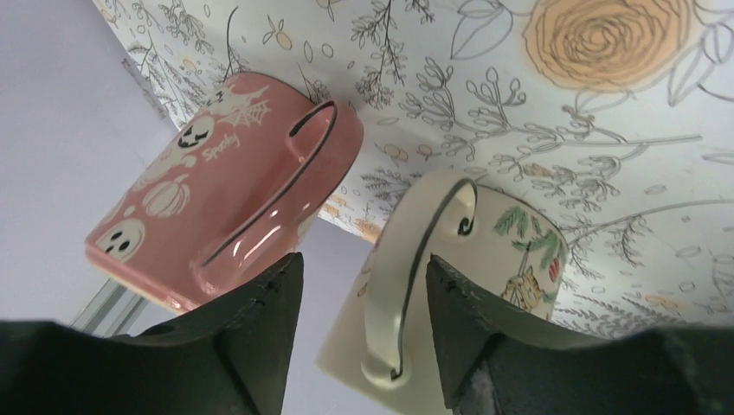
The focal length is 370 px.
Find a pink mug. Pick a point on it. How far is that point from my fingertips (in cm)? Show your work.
Where the fingertips would meet: pixel (363, 258), depth ≈ 14.9 cm
Pink mug: pixel (199, 190), depth ≈ 16.3 cm
Forward = object depth - fingertip depth = 16.3 - 14.9 = 1.4 cm
Right of the fingertips ≈ -7.2 cm
Down from the fingertips ≈ -2.8 cm
Straight-line distance = √(forward² + right² + down²) = √(1.4² + (-7.2)² + (-2.8)²) = 7.9 cm
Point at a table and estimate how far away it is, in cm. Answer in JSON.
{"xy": [485, 95], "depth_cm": 13.8}
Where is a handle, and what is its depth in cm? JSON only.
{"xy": [392, 275], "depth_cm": 12.3}
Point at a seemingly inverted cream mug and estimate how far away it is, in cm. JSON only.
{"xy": [519, 251], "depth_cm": 17.0}
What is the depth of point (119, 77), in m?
0.259
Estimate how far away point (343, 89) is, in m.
0.173
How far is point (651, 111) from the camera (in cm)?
11.3
